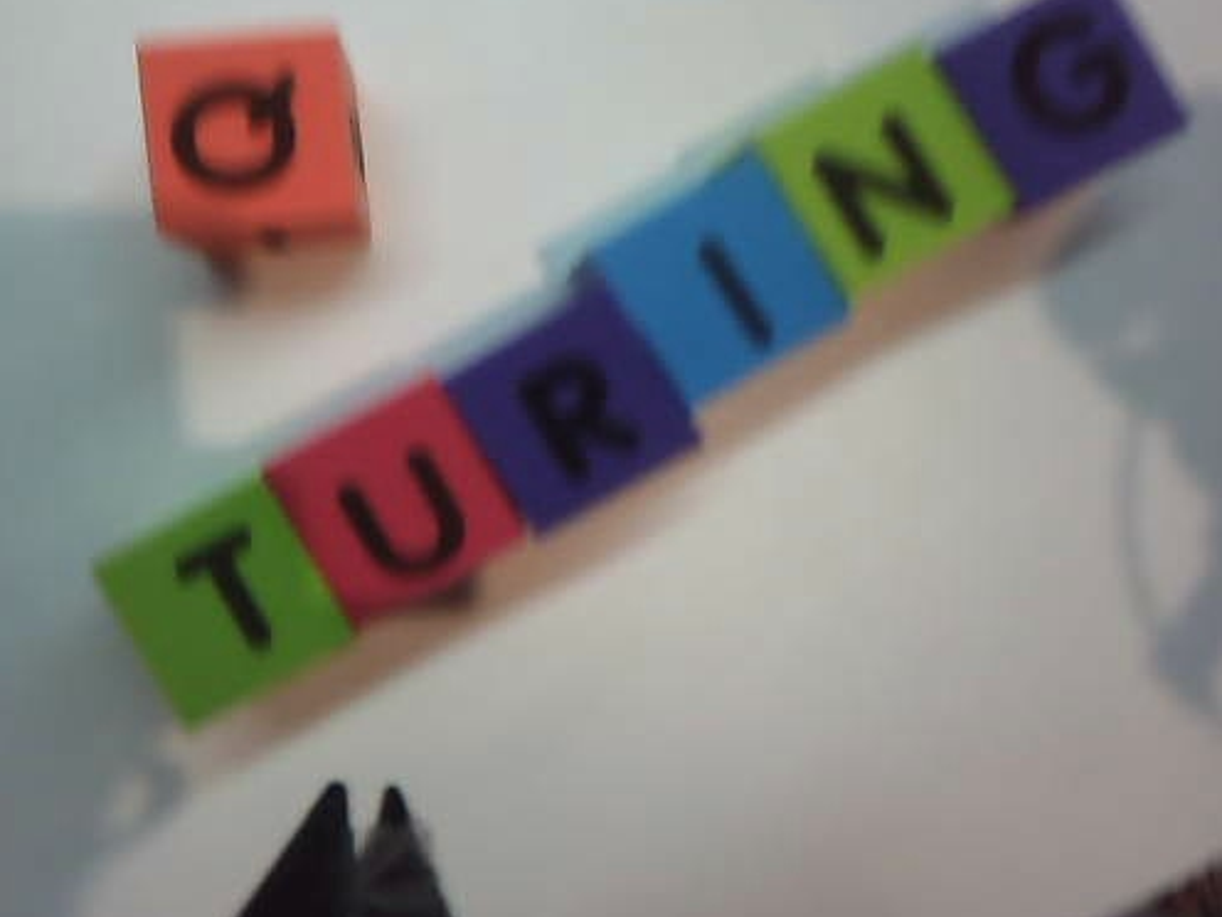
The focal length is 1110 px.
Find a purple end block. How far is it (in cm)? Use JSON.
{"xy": [1065, 89], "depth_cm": 28.5}
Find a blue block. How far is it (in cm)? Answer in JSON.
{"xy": [725, 282], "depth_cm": 28.3}
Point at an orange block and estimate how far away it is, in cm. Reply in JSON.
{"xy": [247, 114], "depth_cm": 28.3}
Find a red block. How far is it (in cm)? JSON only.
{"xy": [395, 501], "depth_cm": 28.2}
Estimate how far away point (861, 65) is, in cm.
33.5
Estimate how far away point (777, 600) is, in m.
0.33
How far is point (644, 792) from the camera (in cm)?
33.3
